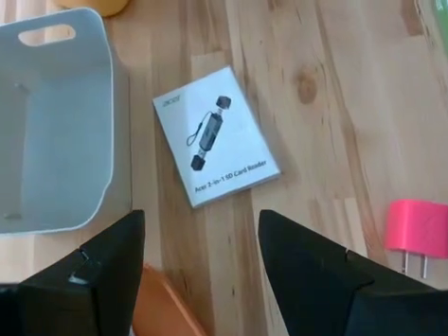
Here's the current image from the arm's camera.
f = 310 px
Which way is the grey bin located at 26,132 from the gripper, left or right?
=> Left.
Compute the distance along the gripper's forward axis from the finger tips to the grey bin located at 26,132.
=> 249 mm.
